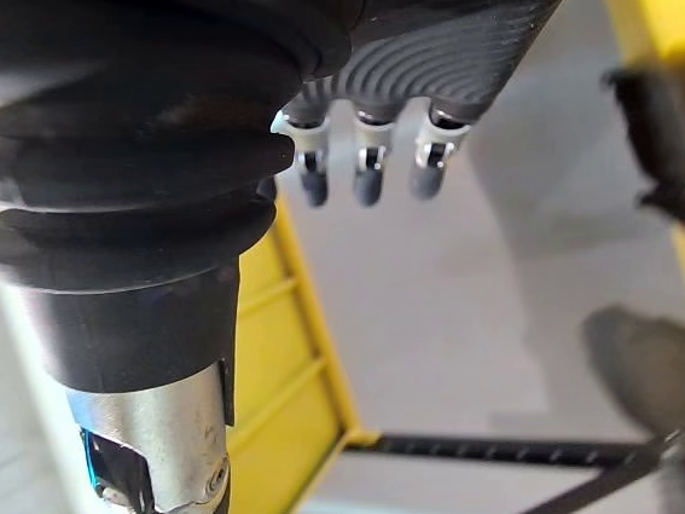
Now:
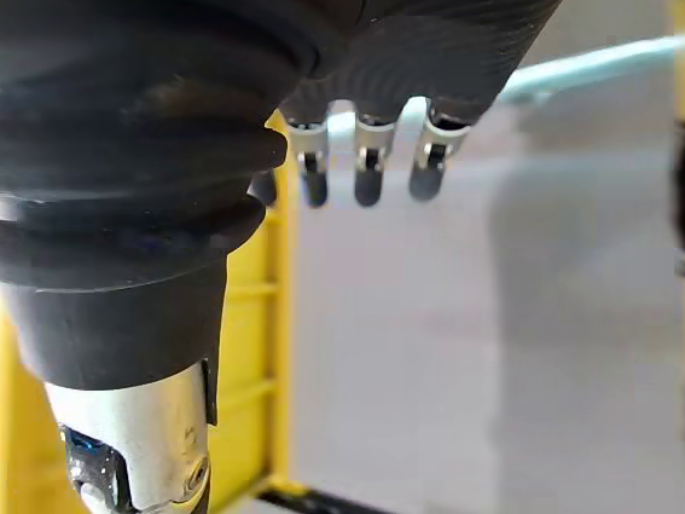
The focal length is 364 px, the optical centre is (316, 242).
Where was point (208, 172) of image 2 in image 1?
on the gripper
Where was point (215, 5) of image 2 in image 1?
on the gripper
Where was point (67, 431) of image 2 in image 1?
on the gripper
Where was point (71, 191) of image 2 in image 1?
on the gripper
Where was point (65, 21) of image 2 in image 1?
on the gripper
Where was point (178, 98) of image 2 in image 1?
on the gripper
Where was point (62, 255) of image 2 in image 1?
on the gripper
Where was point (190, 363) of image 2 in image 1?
on the gripper
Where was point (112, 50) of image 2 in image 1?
on the gripper
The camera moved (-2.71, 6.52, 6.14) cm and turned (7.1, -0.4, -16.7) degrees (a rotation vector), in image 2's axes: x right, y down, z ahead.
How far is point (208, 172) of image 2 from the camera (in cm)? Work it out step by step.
In image 1: it moves with the camera, so can't triangulate
Depth ≈ 5.7 cm
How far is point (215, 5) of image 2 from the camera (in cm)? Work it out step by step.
In image 1: it moves with the camera, so can't triangulate
Depth ≈ 4.5 cm
